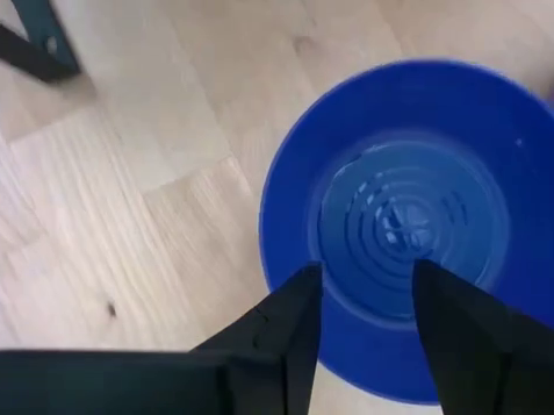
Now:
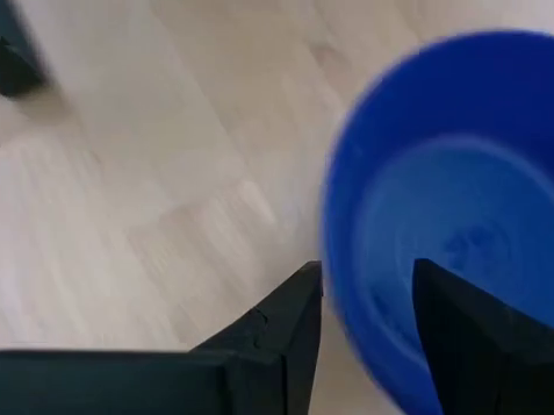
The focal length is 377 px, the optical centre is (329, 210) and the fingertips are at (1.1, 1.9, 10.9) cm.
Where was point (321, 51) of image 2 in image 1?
[300, 42]
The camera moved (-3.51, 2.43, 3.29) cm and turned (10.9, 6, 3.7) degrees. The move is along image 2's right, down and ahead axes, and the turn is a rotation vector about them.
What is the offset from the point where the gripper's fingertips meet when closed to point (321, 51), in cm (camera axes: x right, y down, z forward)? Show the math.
In image 1: (300, 42)
Lens distortion: small
Without the rotation = (300, 42) rotated by (-10.9, -6, -3.7) degrees = (255, 124)
Parallax in y = 124 − 51 = 73 px
Pixels from centre = 124 − 210 = -86 px
Depth = (focal length × move down − pixels from centre × move ahead) / parallax = (377 × 2.43 − (-86) × 3.29) / 73 = (916.11 − (-282.94)) / 73 = 1199.05 / 73 = 16.4 cm
Right of the camera = (x − centre x) × depth / focal length = (321 − 329) × 16.4 / 377 = -0.3 cm
Down from the camera = (y − centre y) × depth / focal length = (51 − 210) × 16.4 / 377 = -6.9 cm
Offset = (right, down, depth) − fingertips = (-0.3, -6.9, 16.4) − (1.1, 1.9, 10.9) = (-1.4, -8.8, 5.5) cm
Is that point where the fingertips would close? no
